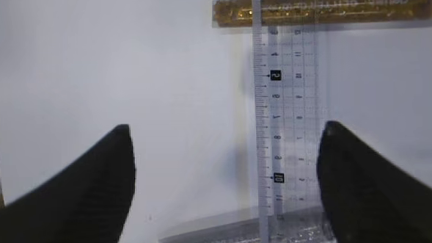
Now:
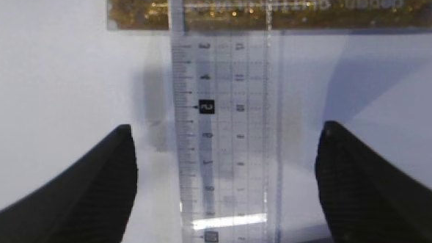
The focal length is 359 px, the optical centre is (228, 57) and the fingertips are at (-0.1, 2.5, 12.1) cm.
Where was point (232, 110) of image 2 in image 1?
[293, 77]
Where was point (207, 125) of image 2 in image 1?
[275, 89]
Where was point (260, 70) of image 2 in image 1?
[312, 49]
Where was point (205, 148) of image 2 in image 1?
[274, 106]
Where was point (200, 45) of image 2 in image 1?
[271, 32]
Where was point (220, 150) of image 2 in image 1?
[285, 107]
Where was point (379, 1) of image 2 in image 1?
[391, 0]
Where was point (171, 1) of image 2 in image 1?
[254, 5]
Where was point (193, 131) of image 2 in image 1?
[266, 93]
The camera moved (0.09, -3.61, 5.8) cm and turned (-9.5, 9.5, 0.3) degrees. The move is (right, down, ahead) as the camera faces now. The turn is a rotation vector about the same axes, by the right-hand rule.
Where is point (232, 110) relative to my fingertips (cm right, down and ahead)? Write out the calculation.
Same point in image 1: (293, 77)
Lens distortion: small
Without the rotation = (293, 77) rotated by (9.5, -9.5, -0.3) degrees = (233, 17)
Shift in y = 17 - 110 = -93 px
Pixels from centre = 17 - 57 = -40 px
Depth = (focal length × move down - pixels from centre × move ahead) / shift = (359 × (-3.61) - (-40) × 5.8) / (-93) = (-1295.99 - (-232)) / (-93) = -1063.99 / (-93) = 11.4 cm
Right of the camera = (x - centre x) × depth / focal length = (232 - 228) × 11.4 / 359 = 0.1 cm
Down from the camera = (y - centre y) × depth / focal length = (110 - 57) × 11.4 / 359 = 1.7 cm
Offset = (right, down, depth) - fingertips = (0.1, 1.7, 11.4) - (-0.1, 2.5, 12.1) = (0.2, -0.8, -0.7) cm
Between the fingers? maybe
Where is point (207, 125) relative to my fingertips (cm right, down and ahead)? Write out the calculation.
Same point in image 1: (275, 89)
Lens distortion: small
Without the rotation = (275, 89) rotated by (9.5, -9.5, -0.3) degrees = (215, 29)
Shift in y = 29 - 125 = -96 px
Pixels from centre = 29 - 57 = -28 px
Depth = (focal length × move down - pixels from centre × move ahead) / shift = (359 × (-3.61) - (-28) × 5.8) / (-96) = (-1295.99 - (-162.4)) / (-96) = -1133.59 / (-96) = 11.8 cm
Right of the camera = (x - centre x) × depth / focal length = (207 - 228) × 11.8 / 359 = -0.7 cm
Down from the camera = (y - centre y) × depth / focal length = (125 - 57) × 11.8 / 359 = 2.2 cm
Offset = (right, down, depth) - fingertips = (-0.7, 2.2, 11.8) - (-0.1, 2.5, 12.1) = (-0.6, -0.3, -0.3) cm
Between the fingers? yes
